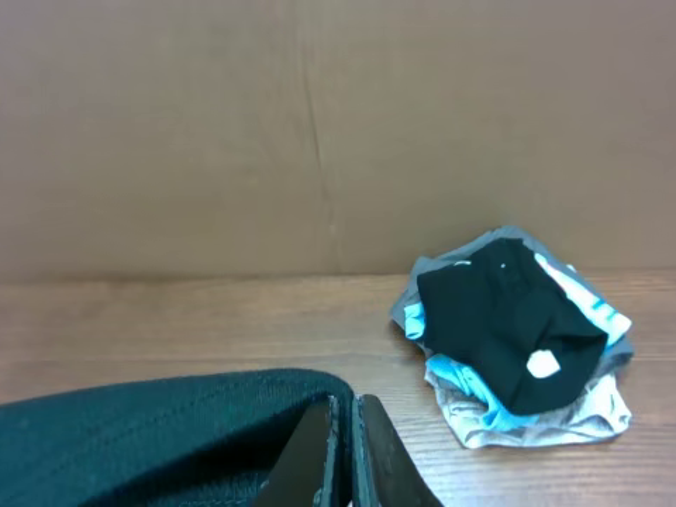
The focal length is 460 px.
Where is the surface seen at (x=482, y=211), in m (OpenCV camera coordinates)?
(0.211, -0.061, 0.665)

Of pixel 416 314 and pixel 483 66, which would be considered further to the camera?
pixel 416 314

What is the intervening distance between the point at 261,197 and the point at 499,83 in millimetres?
350

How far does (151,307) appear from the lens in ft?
2.67

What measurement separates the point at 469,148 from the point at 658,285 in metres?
0.41

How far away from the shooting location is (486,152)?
0.58 meters

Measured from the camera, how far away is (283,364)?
70.8 centimetres

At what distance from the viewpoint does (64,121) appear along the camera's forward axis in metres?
0.58

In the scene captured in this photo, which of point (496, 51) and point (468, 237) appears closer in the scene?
point (496, 51)

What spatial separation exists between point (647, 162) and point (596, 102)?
5.20 inches

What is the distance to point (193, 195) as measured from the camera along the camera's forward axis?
66.7 centimetres

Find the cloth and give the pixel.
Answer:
(109, 437)

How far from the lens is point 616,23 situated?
0.46 meters

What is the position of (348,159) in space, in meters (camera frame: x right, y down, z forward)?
(0.014, -0.124, 0.606)

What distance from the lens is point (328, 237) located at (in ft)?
2.39

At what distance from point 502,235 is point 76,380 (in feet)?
2.27

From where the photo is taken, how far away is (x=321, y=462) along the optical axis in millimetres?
65

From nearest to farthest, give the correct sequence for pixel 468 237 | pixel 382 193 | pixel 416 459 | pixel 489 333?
pixel 489 333 < pixel 416 459 < pixel 382 193 < pixel 468 237
